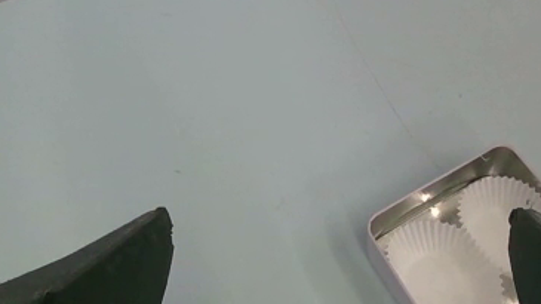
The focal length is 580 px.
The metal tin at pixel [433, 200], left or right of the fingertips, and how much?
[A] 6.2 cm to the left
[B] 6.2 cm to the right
[B] 6.2 cm to the right
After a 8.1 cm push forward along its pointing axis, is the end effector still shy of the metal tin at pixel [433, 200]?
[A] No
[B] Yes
[B] Yes
